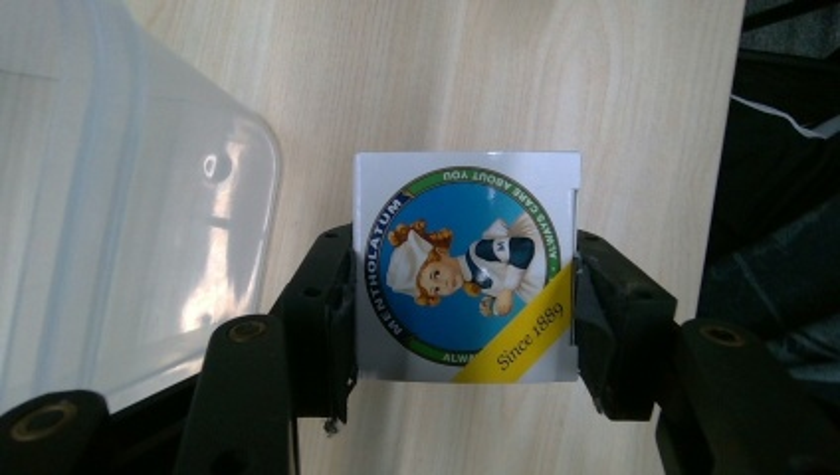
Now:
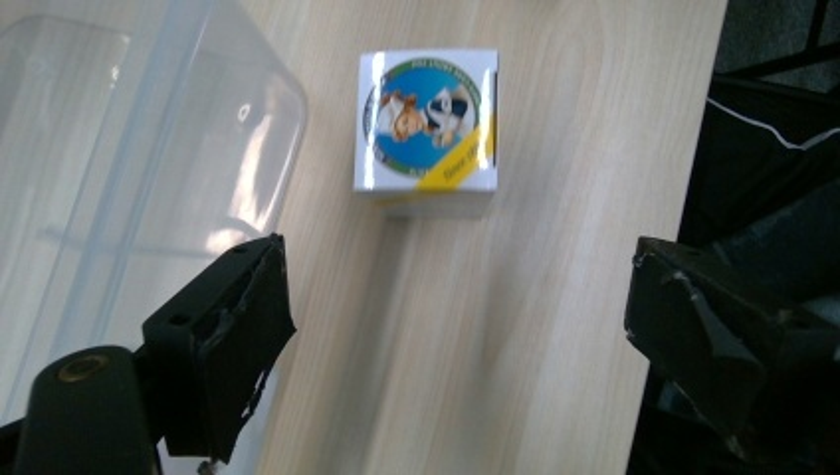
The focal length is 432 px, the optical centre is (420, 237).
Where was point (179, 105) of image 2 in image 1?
[135, 161]
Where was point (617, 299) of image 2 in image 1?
hidden
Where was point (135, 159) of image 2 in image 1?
[94, 226]
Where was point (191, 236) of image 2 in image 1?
[169, 308]
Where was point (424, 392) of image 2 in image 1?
[443, 456]
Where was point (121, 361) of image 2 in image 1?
on the gripper
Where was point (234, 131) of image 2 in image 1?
[202, 186]
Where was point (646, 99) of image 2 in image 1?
[661, 114]
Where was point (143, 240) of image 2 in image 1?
[116, 317]
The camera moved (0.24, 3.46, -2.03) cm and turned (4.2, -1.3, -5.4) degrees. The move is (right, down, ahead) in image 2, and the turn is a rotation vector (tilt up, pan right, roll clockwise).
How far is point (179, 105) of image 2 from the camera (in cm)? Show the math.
Match in image 1: (135, 161)
Lens distortion: small
With the camera's turn undone = (135, 161) rotated by (-4.2, 1.3, 5.4) degrees = (159, 169)
Parallax in y = 169 - 105 = 64 px
Pixels from centre = 169 - 237 = -68 px
Depth = (focal length * move down - pixels from centre * move ahead) / parallax = (432 * 3.46 - (-68) * (-2.03)) / 64 = (1494.72 - 138.04) / 64 = 1356.68 / 64 = 21.2 cm
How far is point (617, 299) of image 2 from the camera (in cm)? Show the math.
Match in image 1: hidden, so can't triangulate
Depth by eye ~ 18.5 cm
